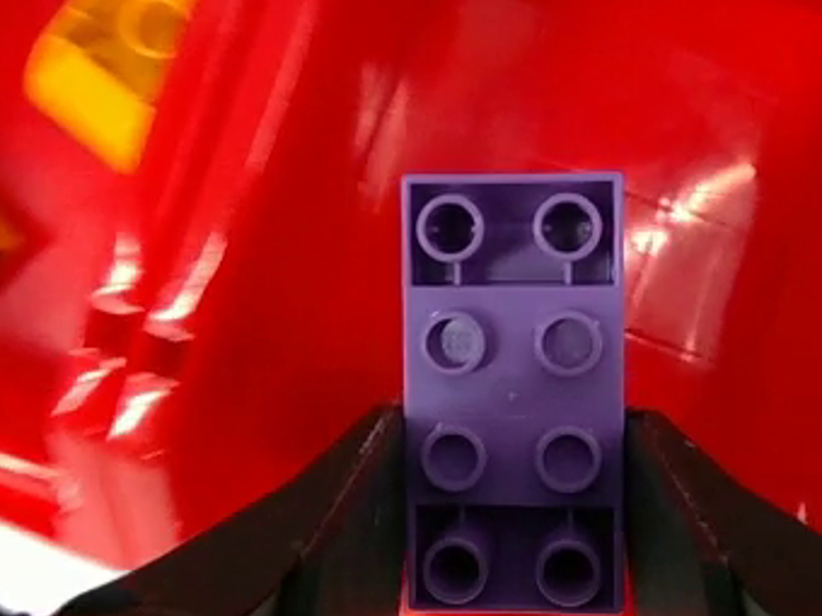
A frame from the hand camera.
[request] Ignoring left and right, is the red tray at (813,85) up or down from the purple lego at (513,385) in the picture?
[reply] Up
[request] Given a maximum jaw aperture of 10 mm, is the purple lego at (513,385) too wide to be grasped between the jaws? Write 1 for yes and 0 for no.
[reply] 1
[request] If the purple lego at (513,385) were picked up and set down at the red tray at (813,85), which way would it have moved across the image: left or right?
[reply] Right
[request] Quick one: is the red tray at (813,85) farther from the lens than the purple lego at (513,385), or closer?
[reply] Farther
